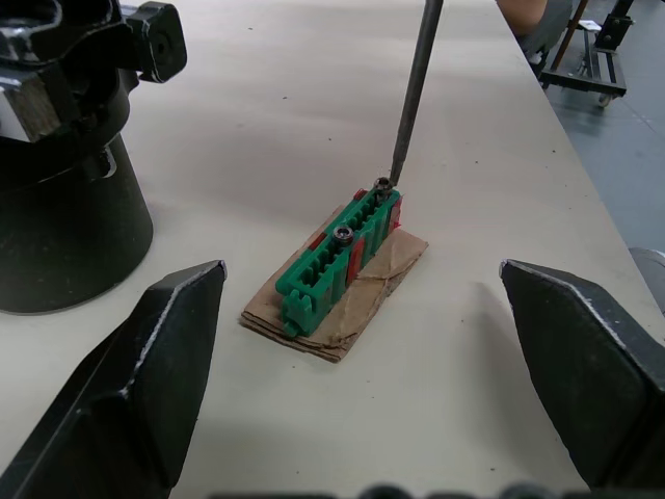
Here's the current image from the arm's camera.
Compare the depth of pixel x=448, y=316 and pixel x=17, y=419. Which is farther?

Pixel x=448, y=316.

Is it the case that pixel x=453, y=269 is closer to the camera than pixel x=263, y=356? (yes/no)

No.

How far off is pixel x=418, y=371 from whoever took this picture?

Approximately 94 mm.

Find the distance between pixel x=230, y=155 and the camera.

Approximately 152 mm.

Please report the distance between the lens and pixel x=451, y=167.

Roughly 152 mm.

